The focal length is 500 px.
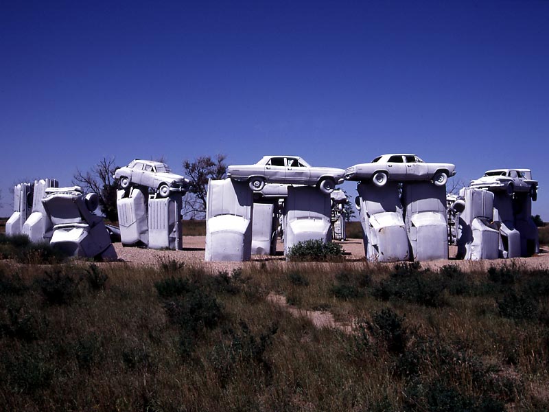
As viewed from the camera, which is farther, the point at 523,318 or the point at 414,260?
the point at 414,260

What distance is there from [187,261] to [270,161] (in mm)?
4474

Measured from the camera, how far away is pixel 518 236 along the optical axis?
18875mm

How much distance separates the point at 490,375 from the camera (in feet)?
17.3

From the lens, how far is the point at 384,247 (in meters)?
16.1

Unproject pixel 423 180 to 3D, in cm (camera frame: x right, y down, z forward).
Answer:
(496, -86, 1680)

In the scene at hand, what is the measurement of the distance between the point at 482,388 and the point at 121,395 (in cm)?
356

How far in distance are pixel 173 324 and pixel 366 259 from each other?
34.3ft

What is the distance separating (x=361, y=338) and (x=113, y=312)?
4.00 meters

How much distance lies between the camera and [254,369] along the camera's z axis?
5.54 m

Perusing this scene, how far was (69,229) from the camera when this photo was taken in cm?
1614

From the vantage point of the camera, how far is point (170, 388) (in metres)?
5.10

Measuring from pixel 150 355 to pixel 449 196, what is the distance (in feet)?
82.3

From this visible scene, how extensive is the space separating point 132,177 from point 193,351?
58.7ft

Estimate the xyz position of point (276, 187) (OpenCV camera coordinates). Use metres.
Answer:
(0.11, -0.87, 23.22)

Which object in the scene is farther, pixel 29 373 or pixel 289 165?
pixel 289 165

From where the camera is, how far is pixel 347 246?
28.3 metres

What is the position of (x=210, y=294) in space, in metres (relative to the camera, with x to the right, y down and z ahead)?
(-1.15, 1.58, 9.05)

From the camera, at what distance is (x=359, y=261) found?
611 inches

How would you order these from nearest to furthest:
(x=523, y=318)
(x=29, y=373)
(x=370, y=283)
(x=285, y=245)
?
(x=29, y=373) < (x=523, y=318) < (x=370, y=283) < (x=285, y=245)

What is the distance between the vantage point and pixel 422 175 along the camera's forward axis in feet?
54.2

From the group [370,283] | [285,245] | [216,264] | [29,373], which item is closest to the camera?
[29,373]

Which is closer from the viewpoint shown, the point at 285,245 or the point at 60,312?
the point at 60,312
